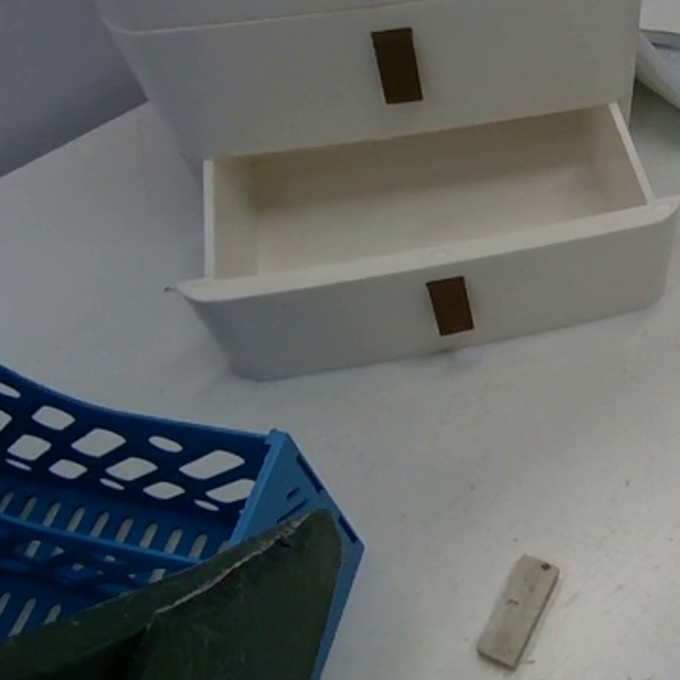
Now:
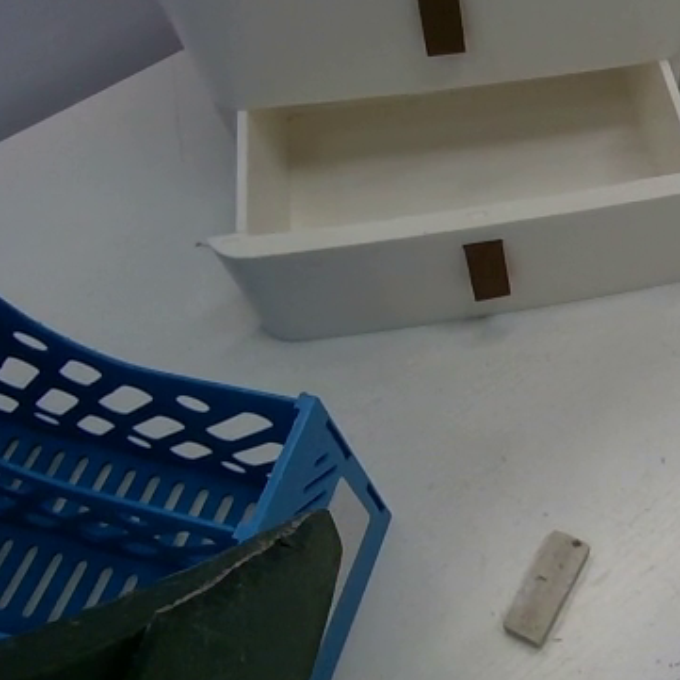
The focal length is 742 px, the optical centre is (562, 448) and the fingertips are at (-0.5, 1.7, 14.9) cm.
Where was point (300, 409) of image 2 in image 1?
[271, 445]
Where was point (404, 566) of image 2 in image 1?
[377, 595]
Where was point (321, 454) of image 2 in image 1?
[292, 488]
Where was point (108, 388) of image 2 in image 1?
[80, 432]
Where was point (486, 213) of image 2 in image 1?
[448, 252]
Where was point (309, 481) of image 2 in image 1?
[282, 514]
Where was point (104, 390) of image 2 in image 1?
[77, 434]
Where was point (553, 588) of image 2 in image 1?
[524, 611]
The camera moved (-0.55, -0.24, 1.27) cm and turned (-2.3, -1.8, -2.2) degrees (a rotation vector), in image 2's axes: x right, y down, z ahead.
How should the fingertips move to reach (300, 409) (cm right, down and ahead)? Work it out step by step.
In image 1: (271, 445)
Lens distortion: small
With the camera's turn undone = (271, 445) rotated by (2.3, 1.8, 2.2) degrees = (298, 405)
Disparity in y = 405 - 409 = -4 px, too small to triangulate
Depth by eye: about 26.5 cm
Right of the camera = (x - centre x) * depth / focal length = (300 - 562) * 26.5 / 742 = -9.4 cm
Down from the camera = (y - centre y) * depth / focal length = (409 - 448) * 26.5 / 742 = -1.4 cm
From the fingertips = (right, down, depth) - fingertips = (-9.4, -1.4, 26.5) - (-0.5, 1.7, 14.9) = (-8.9, -3.1, 11.6) cm
Between the fingers? no
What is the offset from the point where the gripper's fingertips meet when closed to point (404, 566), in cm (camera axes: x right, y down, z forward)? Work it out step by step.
In image 1: (377, 595)
Lens distortion: small
With the camera's turn undone = (377, 595) rotated by (2.3, 1.8, 2.2) degrees = (398, 557)
Disparity in y = 557 - 566 = -9 px, too small to triangulate
Depth by eye: about 37.1 cm
Right of the camera = (x - centre x) * depth / focal length = (404 - 562) * 37.1 / 742 = -7.9 cm
Down from the camera = (y - centre y) * depth / focal length = (566 - 448) * 37.1 / 742 = 5.9 cm
From the fingertips = (right, down, depth) - fingertips = (-7.9, 5.9, 37.1) - (-0.5, 1.7, 14.9) = (-7.4, 4.2, 22.2) cm
Between the fingers? no
